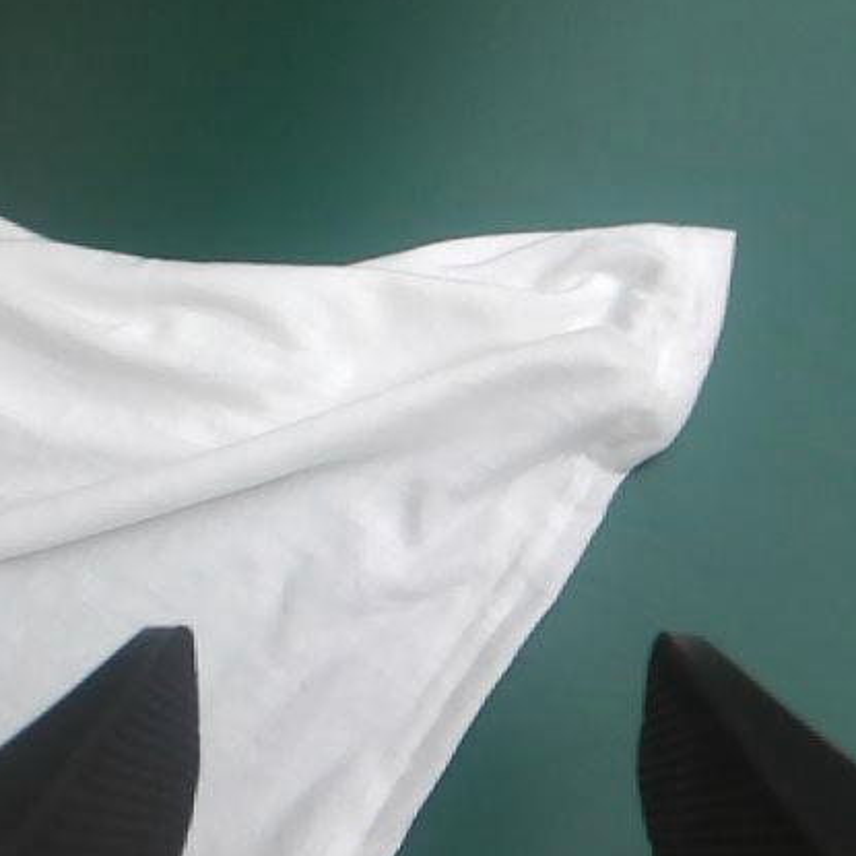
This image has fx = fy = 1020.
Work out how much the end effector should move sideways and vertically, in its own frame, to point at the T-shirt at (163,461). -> 9.0 centimetres to the left, then 6.4 centimetres down
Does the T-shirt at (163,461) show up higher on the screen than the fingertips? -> yes
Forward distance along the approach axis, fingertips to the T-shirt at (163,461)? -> 23.4 centimetres
